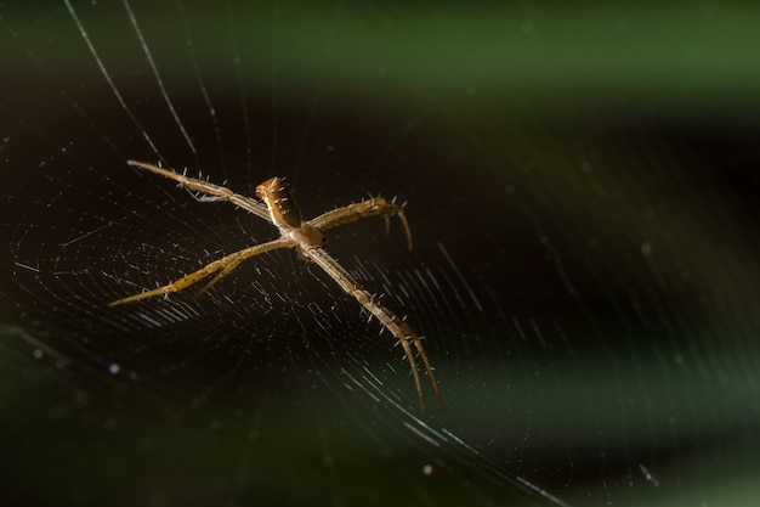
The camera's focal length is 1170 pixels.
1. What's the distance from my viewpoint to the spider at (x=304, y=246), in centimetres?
Maybe 11.1 centimetres.
